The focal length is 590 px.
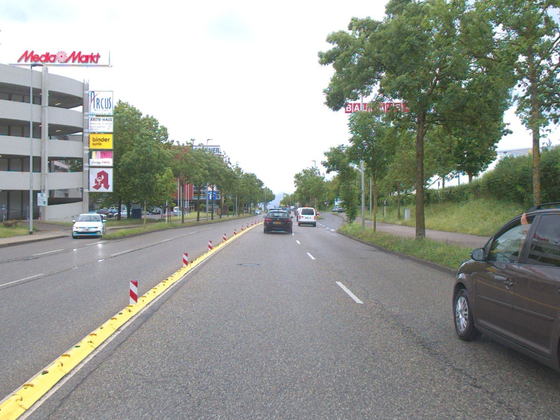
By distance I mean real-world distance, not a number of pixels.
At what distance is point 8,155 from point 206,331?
163 ft

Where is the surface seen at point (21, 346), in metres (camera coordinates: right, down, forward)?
(-2.90, 1.46, 6.56)

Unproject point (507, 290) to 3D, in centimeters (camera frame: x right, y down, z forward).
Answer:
(239, 81, 627)

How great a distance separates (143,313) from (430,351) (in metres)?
4.14

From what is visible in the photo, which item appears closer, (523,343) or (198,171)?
(523,343)

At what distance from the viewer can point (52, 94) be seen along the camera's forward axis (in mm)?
56288

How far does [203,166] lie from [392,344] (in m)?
55.2

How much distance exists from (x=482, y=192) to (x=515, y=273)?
4174cm

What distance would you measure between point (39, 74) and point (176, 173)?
15.9 metres

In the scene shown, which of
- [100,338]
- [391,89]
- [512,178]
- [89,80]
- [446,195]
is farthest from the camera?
[89,80]

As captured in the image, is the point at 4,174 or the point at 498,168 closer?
the point at 498,168

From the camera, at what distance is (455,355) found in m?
6.39

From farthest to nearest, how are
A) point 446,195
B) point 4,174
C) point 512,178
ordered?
point 446,195, point 4,174, point 512,178

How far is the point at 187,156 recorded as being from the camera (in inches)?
2417

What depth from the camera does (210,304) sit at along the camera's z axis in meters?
9.48

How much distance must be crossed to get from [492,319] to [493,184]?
36.5 m

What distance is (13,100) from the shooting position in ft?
179

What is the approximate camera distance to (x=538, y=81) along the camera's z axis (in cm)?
1323

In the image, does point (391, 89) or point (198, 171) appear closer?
point (391, 89)

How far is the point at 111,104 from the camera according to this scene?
59707 millimetres

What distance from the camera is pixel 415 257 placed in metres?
19.5

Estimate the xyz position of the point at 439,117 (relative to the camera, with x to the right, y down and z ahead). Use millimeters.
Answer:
(6164, -3389, 22916)

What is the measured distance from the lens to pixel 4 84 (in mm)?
50138
